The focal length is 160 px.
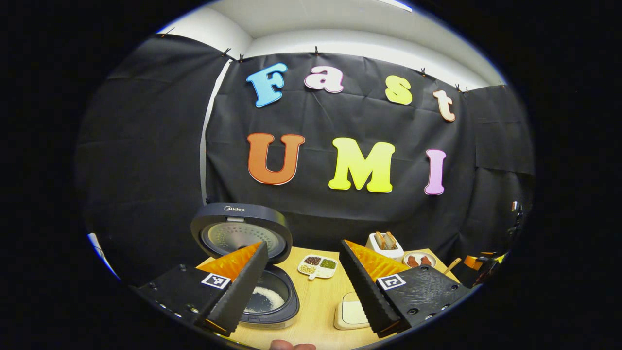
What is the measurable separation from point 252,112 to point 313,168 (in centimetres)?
51.6

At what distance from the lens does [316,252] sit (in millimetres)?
665

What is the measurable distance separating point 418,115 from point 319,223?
91.9cm

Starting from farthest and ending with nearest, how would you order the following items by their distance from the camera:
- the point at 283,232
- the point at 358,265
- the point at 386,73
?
the point at 386,73 → the point at 283,232 → the point at 358,265

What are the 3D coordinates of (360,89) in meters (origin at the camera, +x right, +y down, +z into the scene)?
(0.290, -0.574, 0.732)

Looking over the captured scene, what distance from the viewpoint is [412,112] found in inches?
27.66

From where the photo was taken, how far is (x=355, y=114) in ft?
2.463

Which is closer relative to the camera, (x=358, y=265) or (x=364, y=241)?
(x=358, y=265)

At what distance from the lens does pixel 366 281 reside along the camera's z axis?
0.070m

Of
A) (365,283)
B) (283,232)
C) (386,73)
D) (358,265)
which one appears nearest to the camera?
(365,283)

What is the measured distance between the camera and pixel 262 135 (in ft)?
2.588

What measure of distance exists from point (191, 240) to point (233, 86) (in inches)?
44.41

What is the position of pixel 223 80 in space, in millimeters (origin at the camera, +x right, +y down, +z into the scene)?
(-578, -721, 719)

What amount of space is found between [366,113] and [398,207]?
60.7 centimetres

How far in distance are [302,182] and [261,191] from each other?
9.11 inches

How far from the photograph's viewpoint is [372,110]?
2.409 ft

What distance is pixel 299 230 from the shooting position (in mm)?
786

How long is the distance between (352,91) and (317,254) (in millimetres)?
997

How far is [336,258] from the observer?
614 mm

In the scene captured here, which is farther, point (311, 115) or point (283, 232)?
point (311, 115)

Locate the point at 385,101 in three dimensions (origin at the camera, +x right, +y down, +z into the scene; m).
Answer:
(0.428, -0.485, 0.718)

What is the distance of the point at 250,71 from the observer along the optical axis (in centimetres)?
73.9

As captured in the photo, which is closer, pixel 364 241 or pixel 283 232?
pixel 283 232
